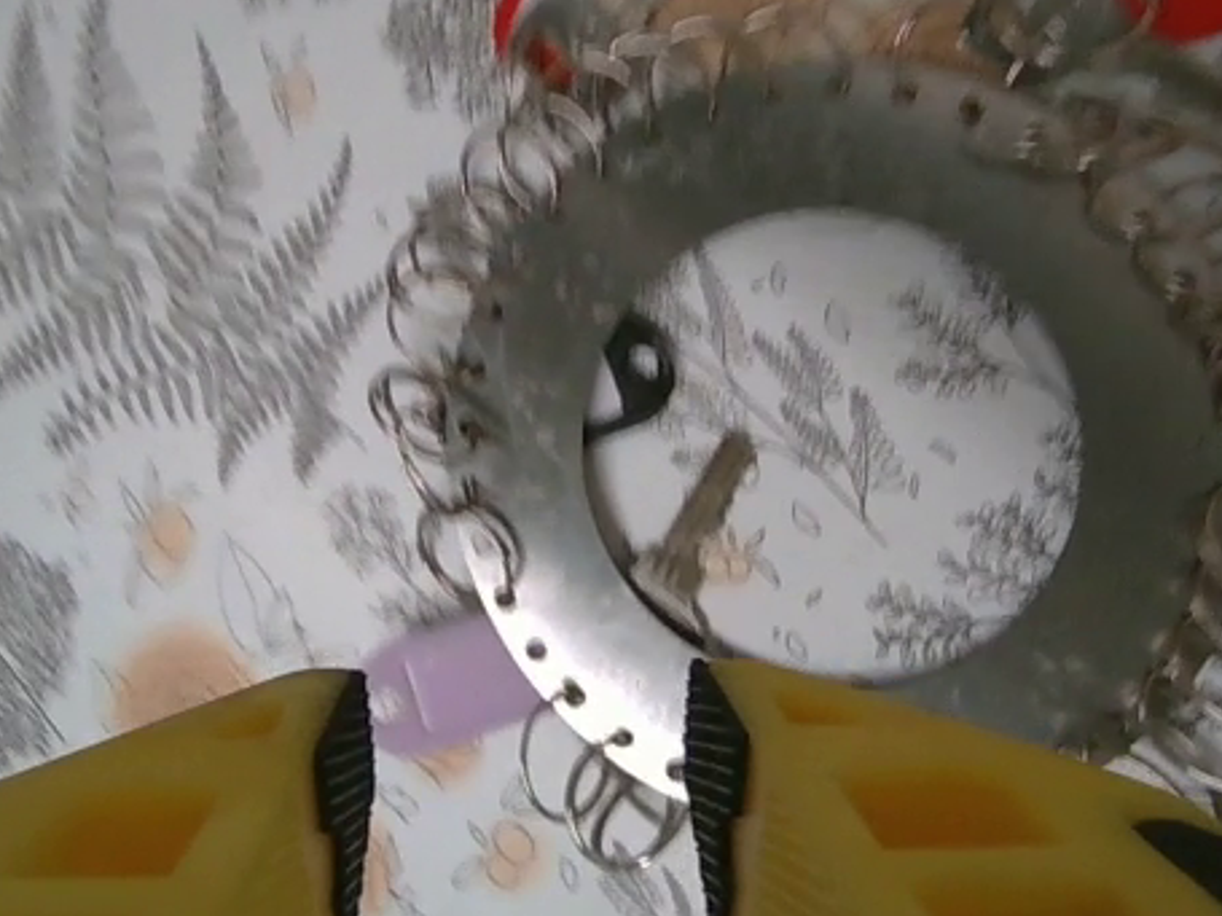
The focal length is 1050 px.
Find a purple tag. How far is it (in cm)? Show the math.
Position in the image: (444, 683)
Edges: (428, 629), (466, 743)
Apparent size = sqrt((466 - 428)**2 + (743 - 629)**2) = 120 px
Physical size ~ 2.3 cm
Distance from the camera = focal length * physical size / apparent size = 1050 * 2.3 / 120 = 20.1 cm
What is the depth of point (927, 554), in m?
0.187
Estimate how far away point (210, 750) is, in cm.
7.5
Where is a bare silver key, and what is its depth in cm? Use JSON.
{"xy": [664, 570], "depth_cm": 20.0}
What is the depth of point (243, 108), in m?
0.226
